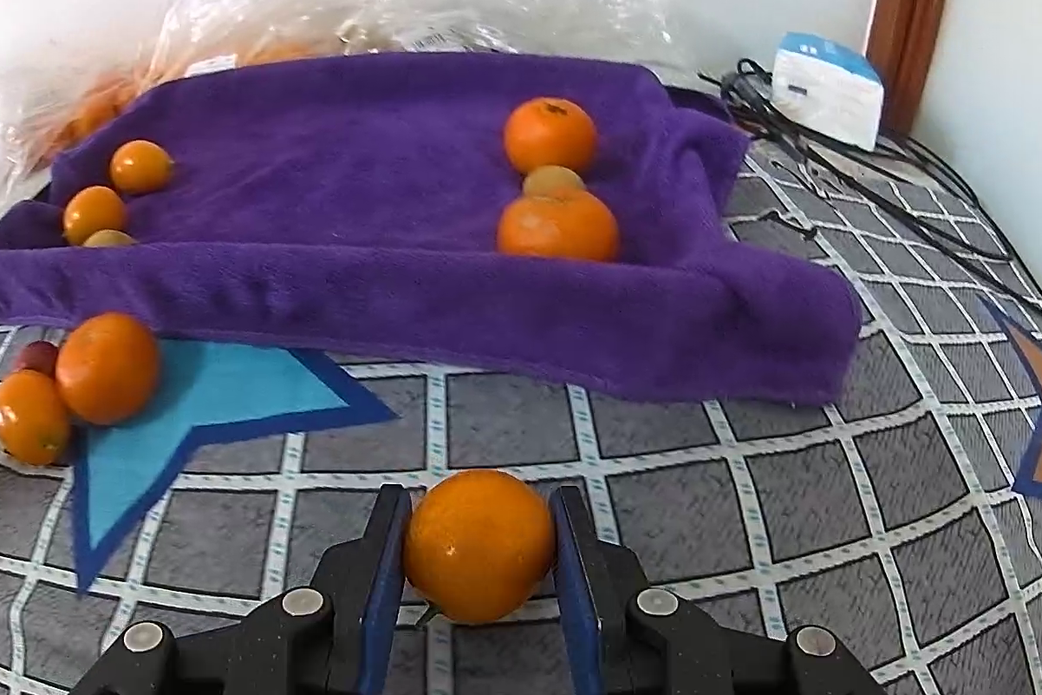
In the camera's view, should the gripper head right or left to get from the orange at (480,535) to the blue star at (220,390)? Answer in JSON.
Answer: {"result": "left"}
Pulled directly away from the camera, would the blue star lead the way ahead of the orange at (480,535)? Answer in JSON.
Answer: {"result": "yes"}
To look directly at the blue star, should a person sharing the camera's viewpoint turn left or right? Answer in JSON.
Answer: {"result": "left"}
